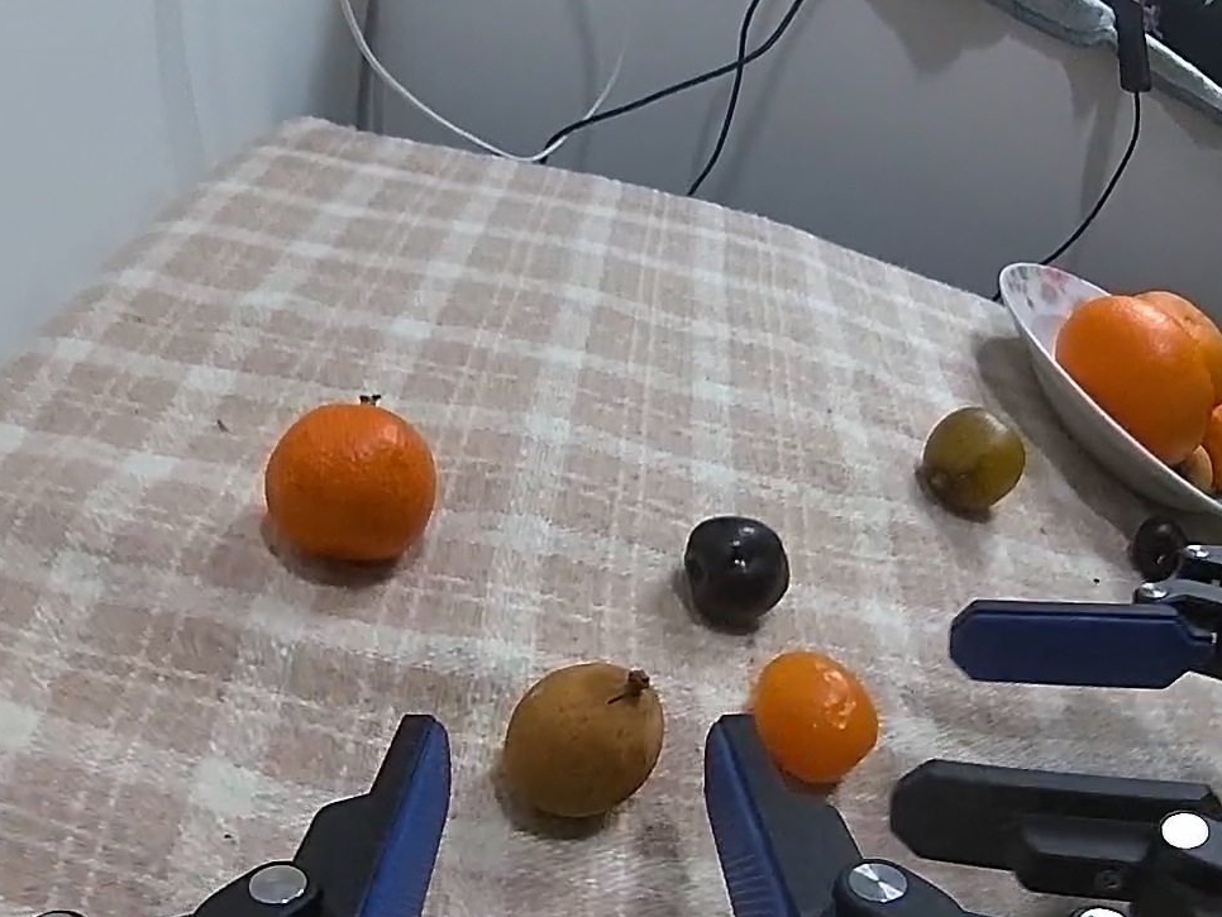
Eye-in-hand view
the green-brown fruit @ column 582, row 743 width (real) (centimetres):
2.6
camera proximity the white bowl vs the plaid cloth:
plaid cloth
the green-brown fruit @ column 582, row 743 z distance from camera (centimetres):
12.7
